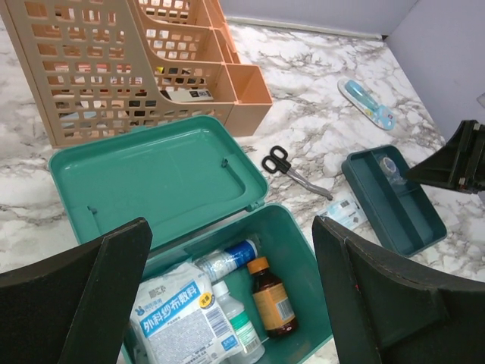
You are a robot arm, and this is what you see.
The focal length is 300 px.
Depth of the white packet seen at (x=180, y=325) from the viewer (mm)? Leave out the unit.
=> 305
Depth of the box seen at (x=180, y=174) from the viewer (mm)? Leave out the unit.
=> 373
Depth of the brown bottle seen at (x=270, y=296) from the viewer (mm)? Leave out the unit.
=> 382
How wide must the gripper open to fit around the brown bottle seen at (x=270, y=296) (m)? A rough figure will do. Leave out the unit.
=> 0.04
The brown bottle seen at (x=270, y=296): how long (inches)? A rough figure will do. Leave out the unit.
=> 4
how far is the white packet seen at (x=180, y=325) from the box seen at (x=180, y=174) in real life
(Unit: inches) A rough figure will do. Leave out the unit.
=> 7
